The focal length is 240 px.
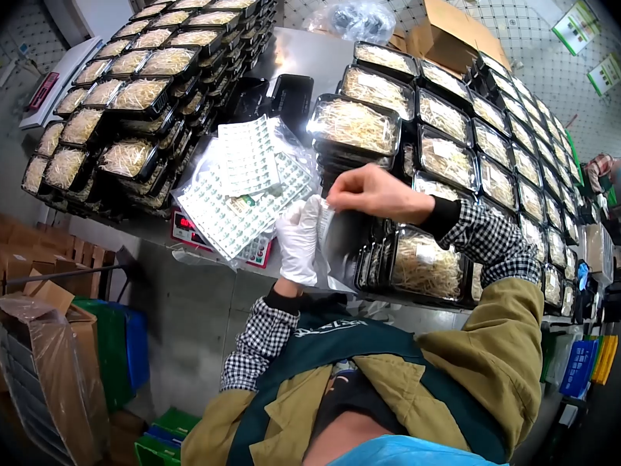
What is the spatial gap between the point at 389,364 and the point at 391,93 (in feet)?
1.793

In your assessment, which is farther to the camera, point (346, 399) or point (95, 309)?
point (95, 309)

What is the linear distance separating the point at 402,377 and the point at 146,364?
170.1 centimetres

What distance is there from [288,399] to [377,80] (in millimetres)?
628

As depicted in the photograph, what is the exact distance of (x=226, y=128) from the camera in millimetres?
578

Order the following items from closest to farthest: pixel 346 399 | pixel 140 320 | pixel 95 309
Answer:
pixel 346 399 < pixel 95 309 < pixel 140 320

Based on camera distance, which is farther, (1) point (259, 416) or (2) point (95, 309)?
(2) point (95, 309)

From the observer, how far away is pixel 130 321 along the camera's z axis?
3.406ft

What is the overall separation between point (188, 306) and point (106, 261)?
0.724 metres

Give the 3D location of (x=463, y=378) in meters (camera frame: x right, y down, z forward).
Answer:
(0.153, 0.143, 0.169)

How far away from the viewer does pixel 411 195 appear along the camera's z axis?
27.4 centimetres

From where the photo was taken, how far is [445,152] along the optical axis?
1.472ft

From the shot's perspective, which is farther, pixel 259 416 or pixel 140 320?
pixel 140 320

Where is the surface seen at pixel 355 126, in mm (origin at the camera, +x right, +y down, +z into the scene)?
(89, -211, 436)

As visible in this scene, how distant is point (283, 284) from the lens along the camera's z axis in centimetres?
35.1

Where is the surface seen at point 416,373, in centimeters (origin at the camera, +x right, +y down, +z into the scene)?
(10.5, 13.8, 19.1)

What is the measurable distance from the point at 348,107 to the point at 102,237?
7.292 feet

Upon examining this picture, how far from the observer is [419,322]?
1.495 metres

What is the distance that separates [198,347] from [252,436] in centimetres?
158.5

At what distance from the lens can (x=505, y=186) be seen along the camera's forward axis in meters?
0.475

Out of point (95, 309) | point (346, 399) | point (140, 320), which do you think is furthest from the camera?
point (140, 320)

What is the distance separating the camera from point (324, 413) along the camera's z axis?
0.181 metres

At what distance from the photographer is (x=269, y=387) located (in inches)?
10.07
